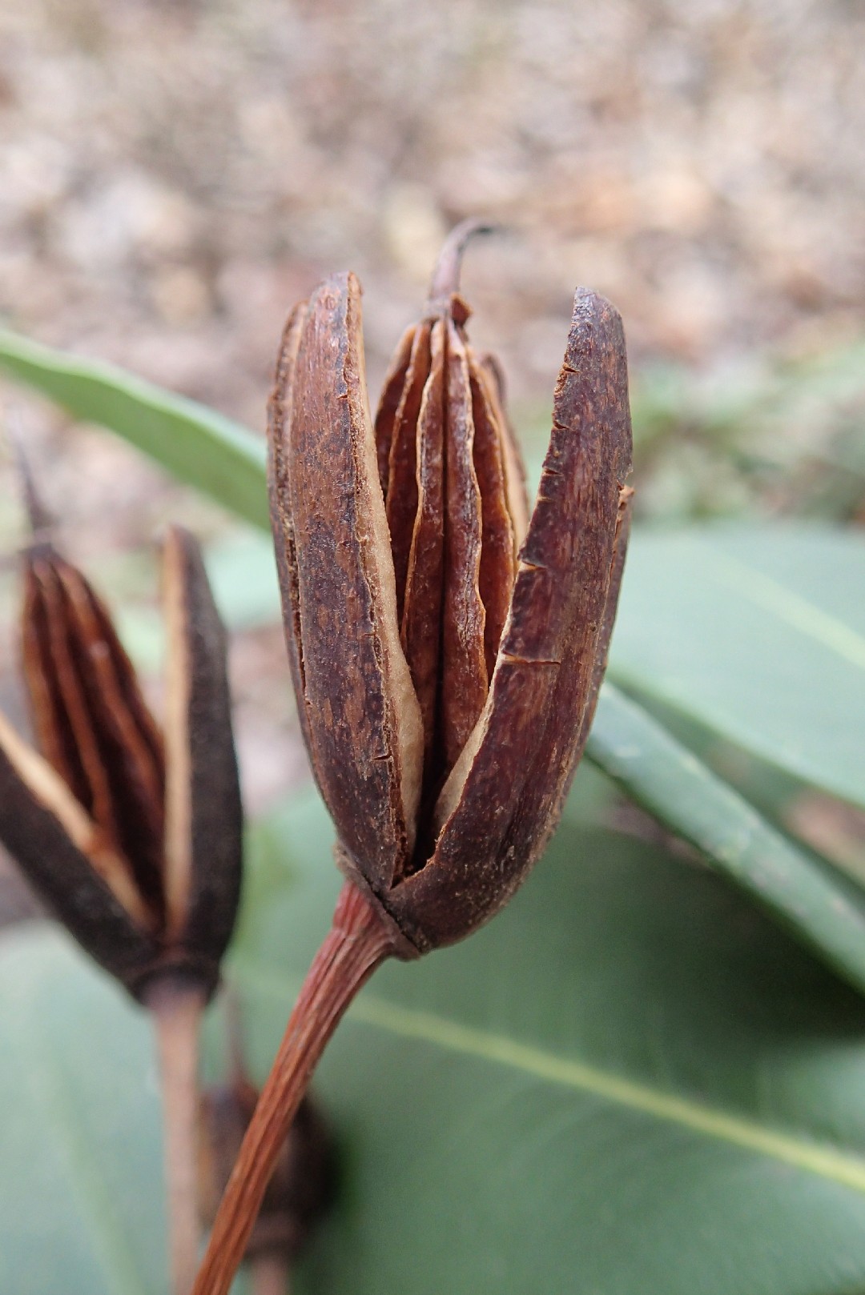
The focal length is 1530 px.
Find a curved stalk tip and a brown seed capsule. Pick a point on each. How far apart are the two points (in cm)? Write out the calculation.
Curved stalk tip: pixel (454, 258), depth: about 5.0 cm
Brown seed capsule: pixel (446, 595), depth: about 4.6 cm
Difference in the image plane: about 1.1 cm
Depth difference = 5.0 - 4.6 = 0.4 cm
Total distance = sqrt(difference in the image plane^2 + depth difference^2) = sqrt(1.1^2 + 0.4^2) = 1.2 cm
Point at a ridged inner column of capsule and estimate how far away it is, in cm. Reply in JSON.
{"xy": [446, 522], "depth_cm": 4.6}
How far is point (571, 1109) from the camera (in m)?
0.062
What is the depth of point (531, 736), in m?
0.043
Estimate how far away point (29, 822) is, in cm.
5.2
